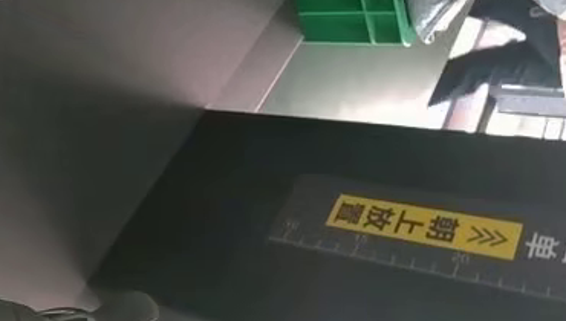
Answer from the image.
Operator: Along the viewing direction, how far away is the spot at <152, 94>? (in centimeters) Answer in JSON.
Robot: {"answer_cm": 37.4}
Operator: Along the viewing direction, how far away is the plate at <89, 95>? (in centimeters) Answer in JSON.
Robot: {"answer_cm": 33.1}
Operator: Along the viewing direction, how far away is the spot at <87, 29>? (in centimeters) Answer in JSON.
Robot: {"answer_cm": 32.7}
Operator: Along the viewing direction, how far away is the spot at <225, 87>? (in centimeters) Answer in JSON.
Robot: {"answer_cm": 43.8}
